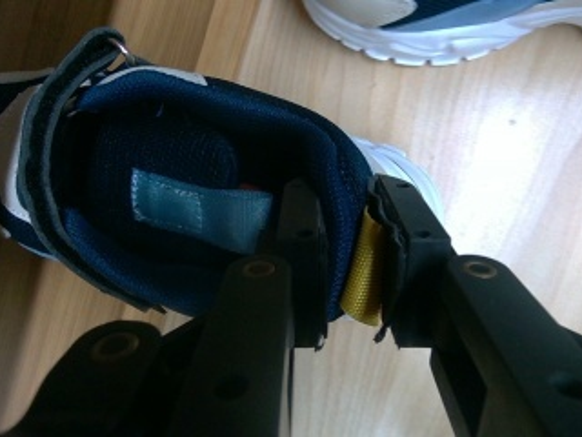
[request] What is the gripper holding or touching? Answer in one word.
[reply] Shoe
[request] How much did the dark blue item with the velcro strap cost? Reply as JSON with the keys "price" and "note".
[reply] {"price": null, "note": "The photo doesn't show what it cost, so I can't tell."}
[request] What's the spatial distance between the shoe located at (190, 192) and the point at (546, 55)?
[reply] 189mm
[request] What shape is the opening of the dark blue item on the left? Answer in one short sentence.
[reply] The opening is a rounded, elongated oval.
